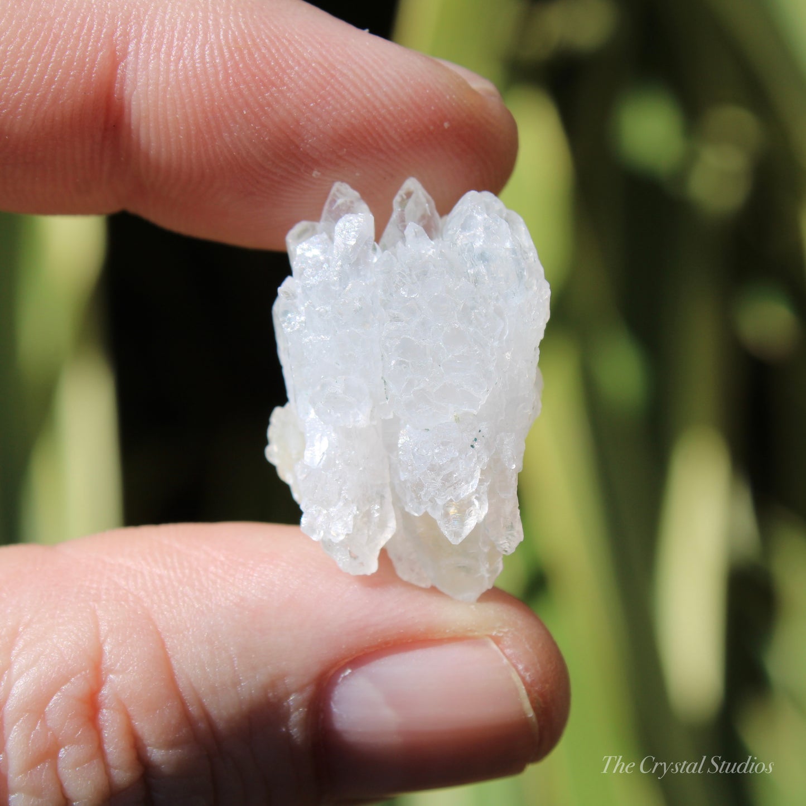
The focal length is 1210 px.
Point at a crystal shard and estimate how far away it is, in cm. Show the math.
Pixel: (411, 382)
Edges: (411, 179), (411, 579)
Size in the image = 579 - 179 = 400 px
Physical size ~ 2.7 cm
Depth = focal length * physical size / size in the image = 1210 * 2.7 / 400 = 8.2 cm
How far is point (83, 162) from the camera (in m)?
0.09
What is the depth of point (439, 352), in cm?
8.0
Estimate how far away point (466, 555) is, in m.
0.09
